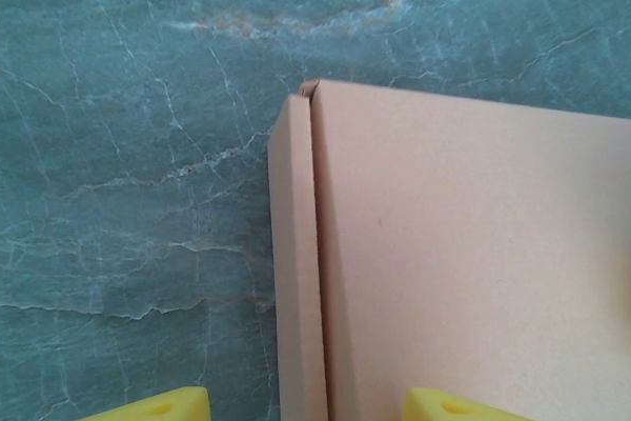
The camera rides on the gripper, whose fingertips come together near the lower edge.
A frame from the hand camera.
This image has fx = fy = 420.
The box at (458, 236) on the left side of the tool? True or false?
False.
Quick one: in the hand's frame, is the box up or down from the tool line, and how far, in mm?
26 up
Along the gripper's forward direction, how far do the fingertips have left to the box, in mm? Digits only.
38
